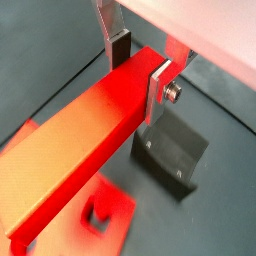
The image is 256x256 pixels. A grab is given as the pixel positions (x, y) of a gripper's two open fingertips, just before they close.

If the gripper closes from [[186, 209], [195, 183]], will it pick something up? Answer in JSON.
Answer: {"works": false, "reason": "off_balance"}

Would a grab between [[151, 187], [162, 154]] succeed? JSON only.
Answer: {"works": true}

